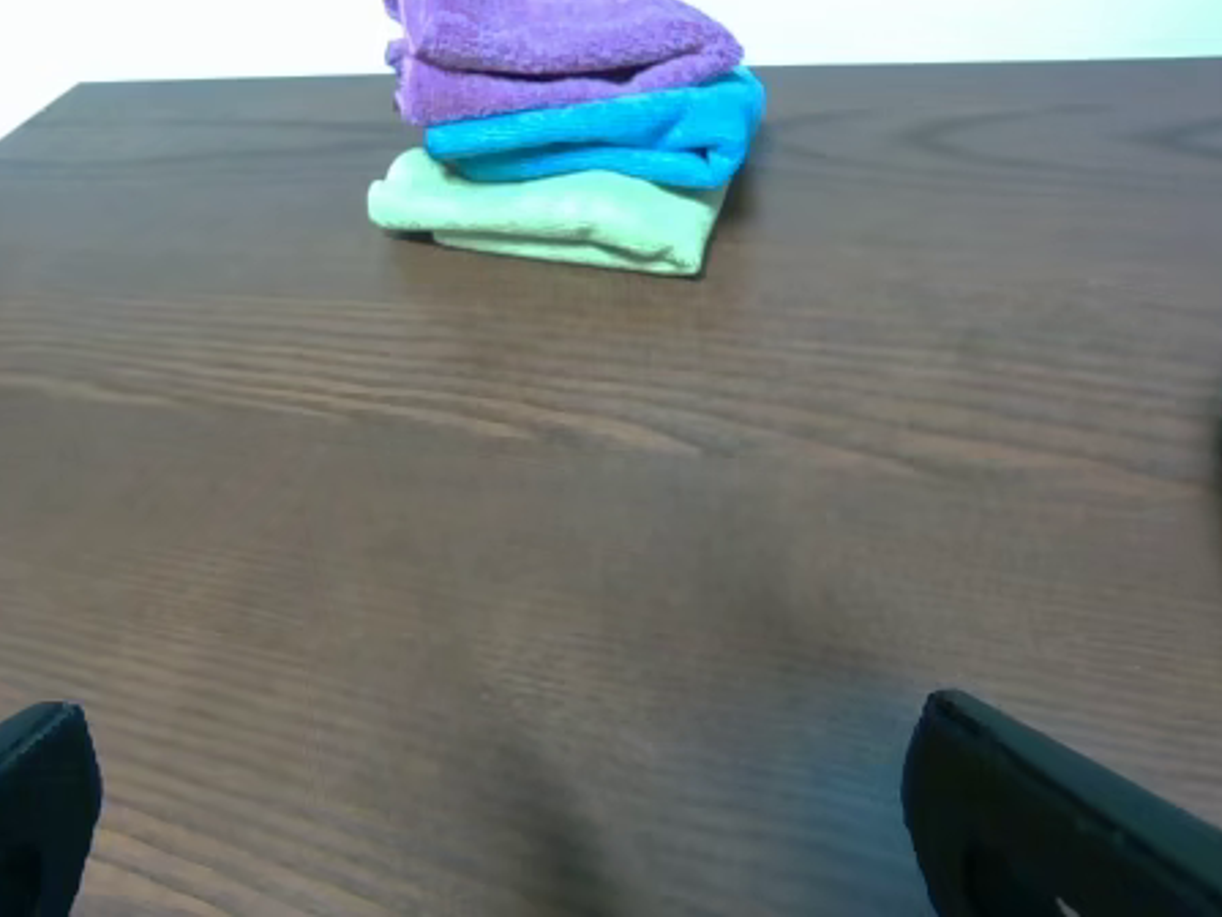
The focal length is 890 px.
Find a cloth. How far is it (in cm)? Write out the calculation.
Position in the image: (590, 219)
Edge pixels: (369, 188), (707, 233)
Size in pixels = sqrt((707 - 369)^2 + (233 - 188)^2) = 341 px
True size: about 16.1 cm
Depth = focal length * true size / size in pixels = 890 * 16.1 / 341 = 42.0 cm
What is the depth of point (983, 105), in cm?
47.6
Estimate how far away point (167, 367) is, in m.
0.40
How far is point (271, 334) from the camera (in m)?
0.40
